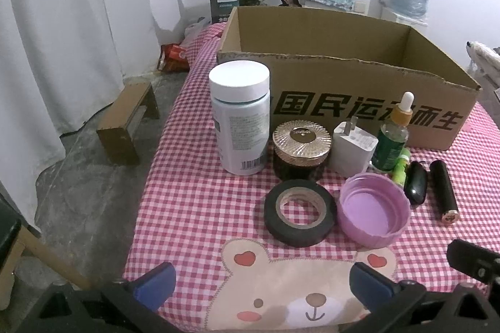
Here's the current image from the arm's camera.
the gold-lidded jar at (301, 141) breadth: 5.3 cm
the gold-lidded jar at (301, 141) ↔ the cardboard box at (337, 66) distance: 8.4 cm
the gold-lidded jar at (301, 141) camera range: 25.4 cm
